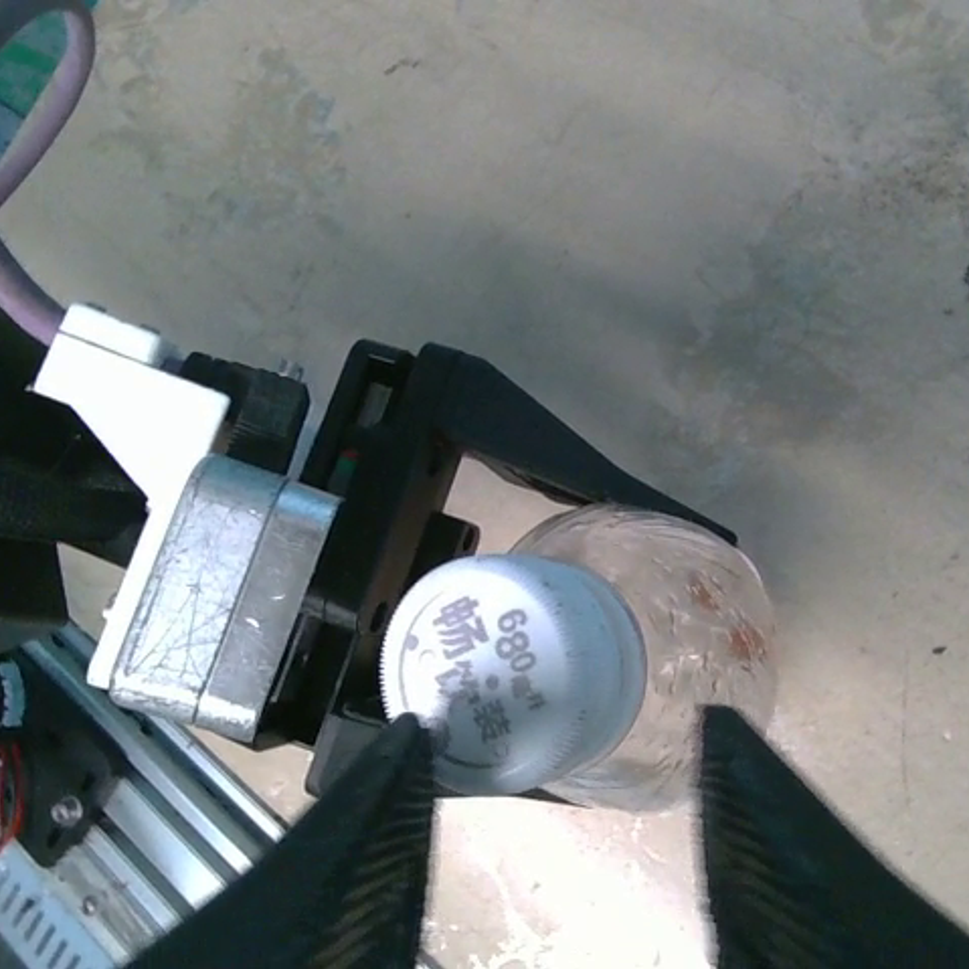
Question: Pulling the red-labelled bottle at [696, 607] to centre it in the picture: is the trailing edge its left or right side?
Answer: Right.

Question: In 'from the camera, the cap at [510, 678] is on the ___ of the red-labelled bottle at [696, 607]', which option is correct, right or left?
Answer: Left.

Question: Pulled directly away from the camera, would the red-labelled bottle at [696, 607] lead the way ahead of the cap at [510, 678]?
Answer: Yes.

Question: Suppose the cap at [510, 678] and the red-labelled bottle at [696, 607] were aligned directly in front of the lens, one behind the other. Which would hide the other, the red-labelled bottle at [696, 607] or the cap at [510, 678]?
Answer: The cap.

